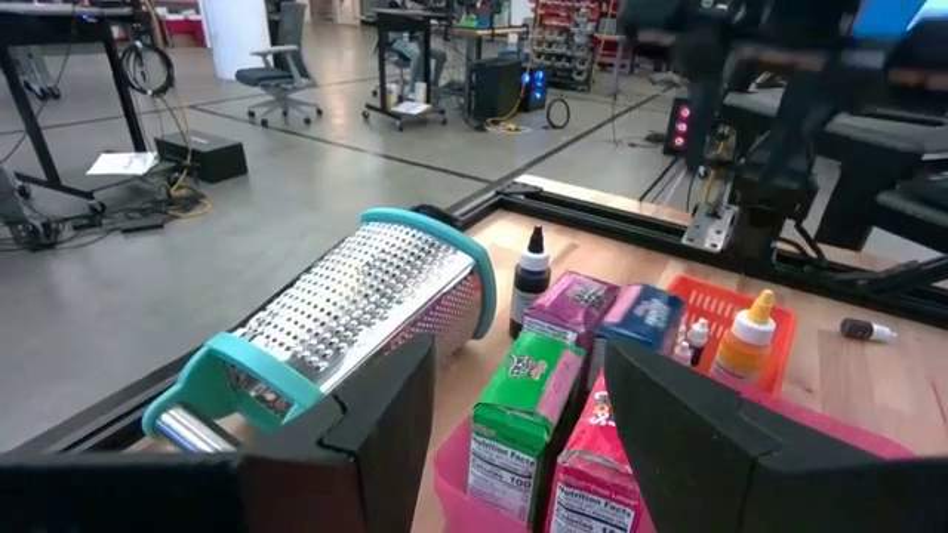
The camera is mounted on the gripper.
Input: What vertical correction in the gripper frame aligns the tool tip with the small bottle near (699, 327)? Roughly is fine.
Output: 0.14 metres down
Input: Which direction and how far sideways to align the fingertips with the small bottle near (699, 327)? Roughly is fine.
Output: 0.19 metres to the right
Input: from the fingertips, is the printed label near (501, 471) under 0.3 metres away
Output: yes
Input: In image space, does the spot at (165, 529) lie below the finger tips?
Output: yes
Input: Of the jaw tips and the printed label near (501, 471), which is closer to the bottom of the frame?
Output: the printed label near (501, 471)
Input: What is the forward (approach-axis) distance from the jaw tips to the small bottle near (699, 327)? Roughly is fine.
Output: ~0.30 metres
